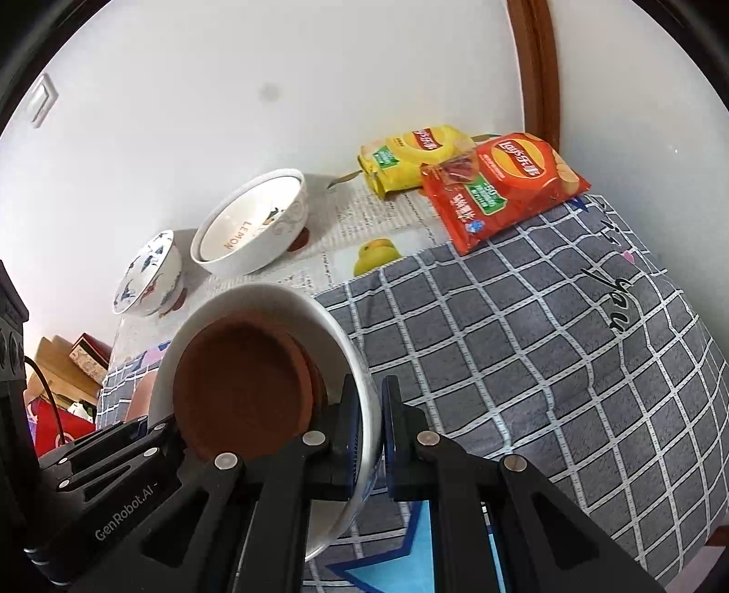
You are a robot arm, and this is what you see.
Q: distance camera the spot at (316, 209)
(in metres)
A: About 0.421 m.
Q: Depth reading at the spot at (447, 327)? (in metres)
A: About 0.239 m.
Q: Which one is deeper in the image, the spot at (599, 366) or the spot at (381, 261)?
A: The spot at (381, 261).
Q: The spot at (521, 439) and the spot at (599, 366): distance? (in metres)
A: About 0.088 m.
